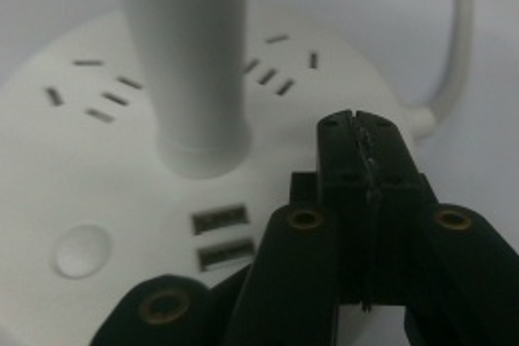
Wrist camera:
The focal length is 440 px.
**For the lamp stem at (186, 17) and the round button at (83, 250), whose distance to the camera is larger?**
Probably the round button.

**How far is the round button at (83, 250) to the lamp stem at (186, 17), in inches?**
They're about 2.3in apart.

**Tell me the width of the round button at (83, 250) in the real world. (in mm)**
My estimate is 12mm.

